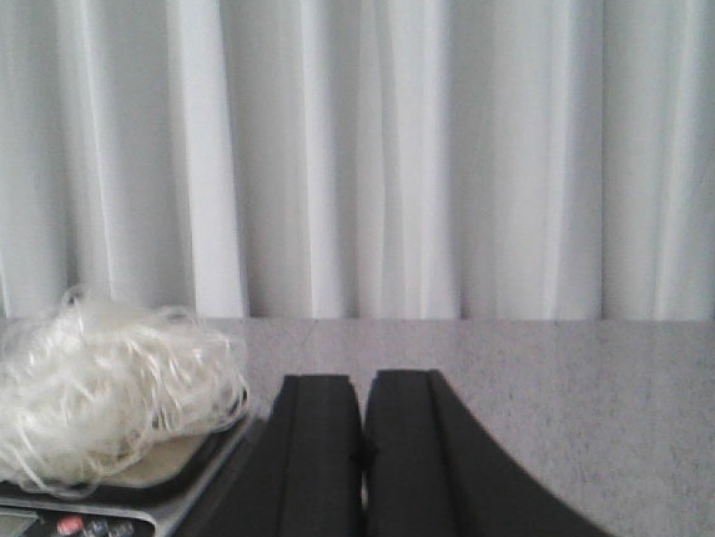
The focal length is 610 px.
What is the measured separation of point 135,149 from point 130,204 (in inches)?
2.75

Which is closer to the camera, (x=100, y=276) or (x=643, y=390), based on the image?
(x=643, y=390)

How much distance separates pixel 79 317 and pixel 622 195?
57.8 cm

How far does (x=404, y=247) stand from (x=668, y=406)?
1.128 ft

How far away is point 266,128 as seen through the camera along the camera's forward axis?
761 mm

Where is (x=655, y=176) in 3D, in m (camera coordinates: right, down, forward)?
(0.329, -0.101, 0.686)

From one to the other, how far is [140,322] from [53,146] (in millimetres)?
484

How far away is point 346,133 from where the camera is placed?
2.437 feet

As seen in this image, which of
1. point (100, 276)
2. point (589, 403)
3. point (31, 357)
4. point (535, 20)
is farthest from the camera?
point (100, 276)

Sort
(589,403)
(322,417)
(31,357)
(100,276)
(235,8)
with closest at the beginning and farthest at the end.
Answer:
(322,417) → (31,357) → (589,403) → (235,8) → (100,276)

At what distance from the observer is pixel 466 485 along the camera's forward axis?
75 millimetres

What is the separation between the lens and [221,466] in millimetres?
391

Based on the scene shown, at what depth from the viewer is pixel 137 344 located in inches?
15.30

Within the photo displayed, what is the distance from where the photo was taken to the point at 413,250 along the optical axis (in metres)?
0.746

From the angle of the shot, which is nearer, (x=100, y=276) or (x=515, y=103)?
(x=515, y=103)

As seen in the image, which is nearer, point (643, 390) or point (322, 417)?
point (322, 417)

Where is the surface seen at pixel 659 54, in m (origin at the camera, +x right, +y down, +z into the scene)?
(0.319, -0.226, 0.654)

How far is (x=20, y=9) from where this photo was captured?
736 mm

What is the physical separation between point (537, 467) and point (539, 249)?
0.350 m

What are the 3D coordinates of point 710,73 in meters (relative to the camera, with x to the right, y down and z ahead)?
(0.364, -0.201, 0.639)

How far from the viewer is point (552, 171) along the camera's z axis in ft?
2.263

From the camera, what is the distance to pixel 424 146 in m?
0.701

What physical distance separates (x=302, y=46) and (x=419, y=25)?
0.448 ft
